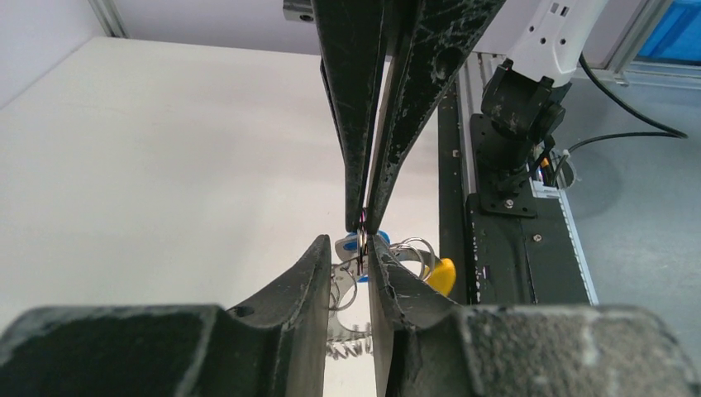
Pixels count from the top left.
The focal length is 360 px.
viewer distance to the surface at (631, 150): 54 cm
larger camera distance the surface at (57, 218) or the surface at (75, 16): The surface at (75, 16)
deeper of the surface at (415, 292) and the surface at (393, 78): The surface at (393, 78)
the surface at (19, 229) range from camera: 43 cm
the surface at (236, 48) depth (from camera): 70 cm
